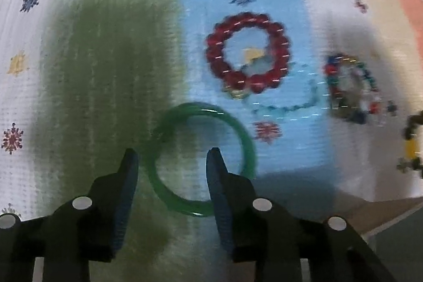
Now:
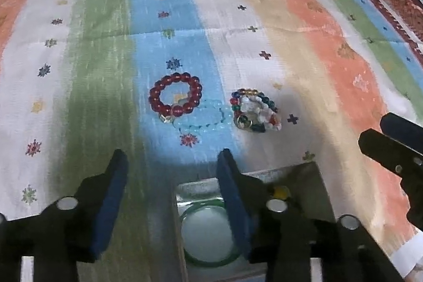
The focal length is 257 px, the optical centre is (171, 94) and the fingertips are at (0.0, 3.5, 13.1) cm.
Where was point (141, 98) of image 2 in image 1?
[192, 54]
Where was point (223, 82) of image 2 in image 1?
[316, 39]
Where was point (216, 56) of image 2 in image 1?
out of view
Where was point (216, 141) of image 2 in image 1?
[306, 135]
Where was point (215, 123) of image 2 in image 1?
[305, 106]
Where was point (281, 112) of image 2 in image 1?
[381, 96]
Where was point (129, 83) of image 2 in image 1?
[171, 25]
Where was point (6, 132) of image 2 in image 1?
out of view
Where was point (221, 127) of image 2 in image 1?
[313, 113]
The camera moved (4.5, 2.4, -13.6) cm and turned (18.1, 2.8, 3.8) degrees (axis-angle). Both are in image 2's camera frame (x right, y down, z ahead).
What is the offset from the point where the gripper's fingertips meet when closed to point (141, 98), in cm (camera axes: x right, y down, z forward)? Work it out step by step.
In image 1: (192, 54)
Lens distortion: small
With the camera's turn undone = (192, 54) rotated by (-18.1, -2.8, -3.8) degrees = (179, 135)
Shift in x = 179 - 141 = 38 px
Pixels from centre = 179 - 171 = 8 px
Depth = (focal length * move right - pixels from centre * move ahead) / shift = (257 * 4.5 - 8 * (-13.6)) / 38 = (1156.5 - (-108.8)) / 38 = 1265.3 / 38 = 33.3 cm
Right of the camera = (x - centre x) * depth / focal length = (141 - 171) * 33.3 / 257 = -3.9 cm
Down from the camera = (y - centre y) * depth / focal length = (98 - 94) * 33.3 / 257 = 0.5 cm
Offset = (right, down, depth) - fingertips = (-3.9, 0.5, 33.3) - (0.0, 3.5, 13.1) = (-3.9, -3.0, 20.2) cm
Is that point where the fingertips would close? no
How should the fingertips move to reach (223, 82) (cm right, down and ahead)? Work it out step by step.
In image 1: (316, 39)
Lens distortion: too large to triangulate
Estimated depth ≈ 34.6 cm
Right of the camera ≈ 7.2 cm
Down from the camera ≈ -1.7 cm
Offset = (right, down, depth) - fingertips = (7.2, -1.7, 34.6) - (0.0, 3.5, 13.1) = (7.2, -5.2, 21.5) cm
Is that point where the fingertips would close? no
